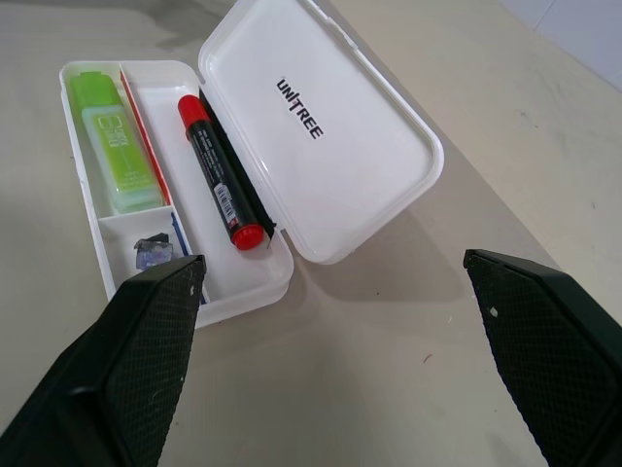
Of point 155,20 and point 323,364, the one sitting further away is point 155,20.
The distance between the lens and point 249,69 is 0.250 meters.
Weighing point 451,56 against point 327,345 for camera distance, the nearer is point 327,345.
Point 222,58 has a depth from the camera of 0.268 meters.
